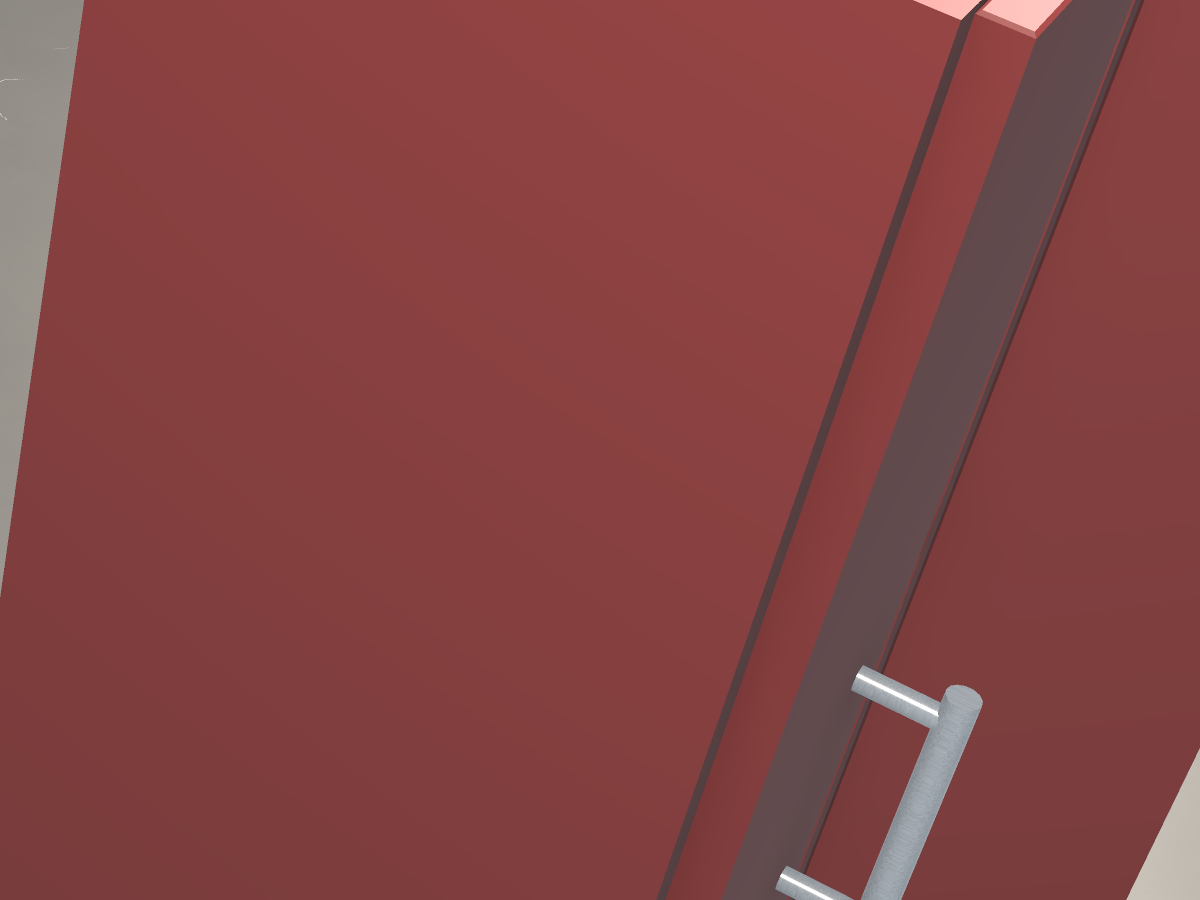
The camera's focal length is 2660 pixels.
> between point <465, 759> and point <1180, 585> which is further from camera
Point <1180, 585>
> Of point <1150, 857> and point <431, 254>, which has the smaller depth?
Point <431, 254>
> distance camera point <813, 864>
994 mm
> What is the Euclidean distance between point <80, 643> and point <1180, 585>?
385 mm
